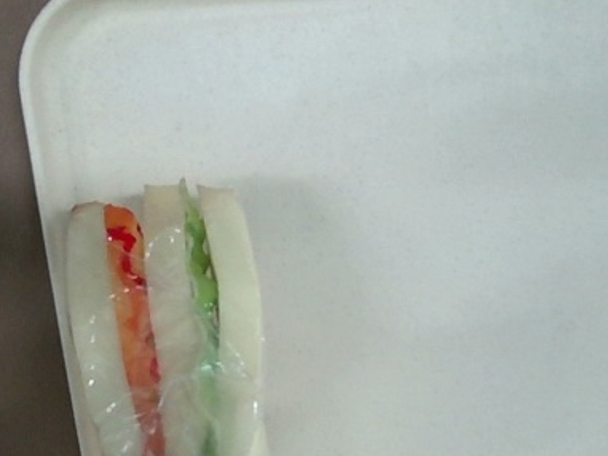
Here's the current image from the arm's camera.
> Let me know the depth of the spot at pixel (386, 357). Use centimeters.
24.0 cm.
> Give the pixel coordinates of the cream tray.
(521, 270)
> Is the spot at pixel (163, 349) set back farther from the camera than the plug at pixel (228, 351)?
I don't see any plug in this image.
